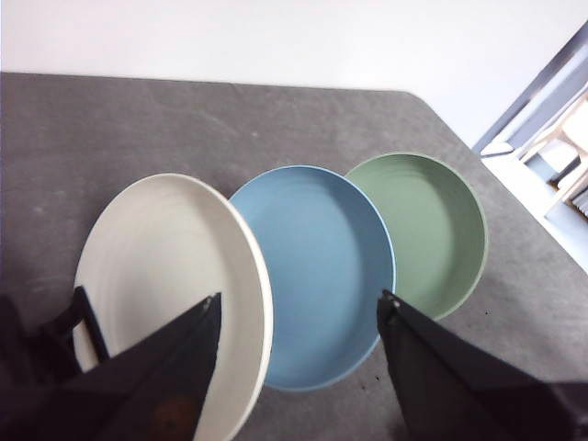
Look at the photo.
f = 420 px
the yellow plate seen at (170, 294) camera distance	34 centimeters.
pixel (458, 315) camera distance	60 centimeters.
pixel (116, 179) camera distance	50 centimeters.
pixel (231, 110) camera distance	69 centimeters.
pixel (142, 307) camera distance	34 centimeters.
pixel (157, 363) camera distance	9 centimeters.
